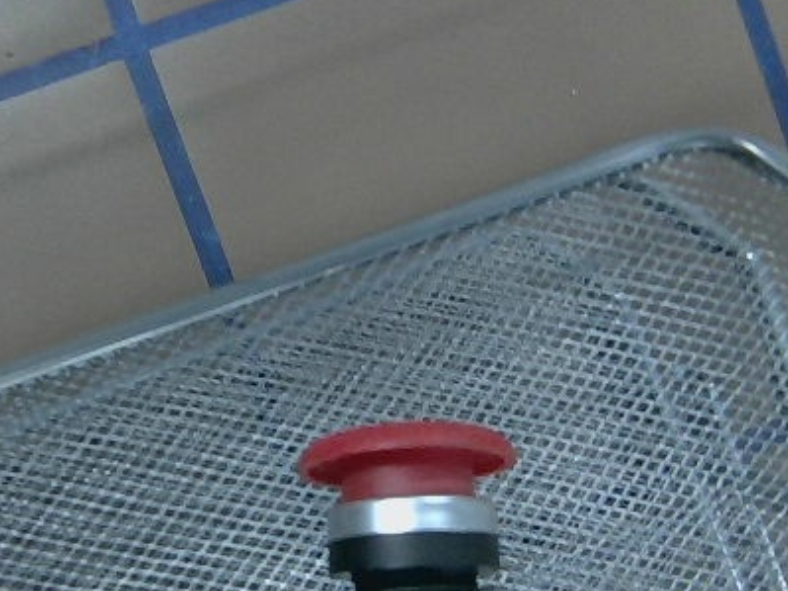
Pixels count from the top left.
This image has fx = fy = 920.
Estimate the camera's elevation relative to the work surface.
It's 36.1 cm up.
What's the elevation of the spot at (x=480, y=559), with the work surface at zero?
Its height is 21.6 cm.
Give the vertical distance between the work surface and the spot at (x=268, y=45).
It's 0.0 cm up.
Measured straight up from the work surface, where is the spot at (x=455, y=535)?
It's 21.6 cm up.
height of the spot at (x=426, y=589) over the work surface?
Its height is 21.7 cm.
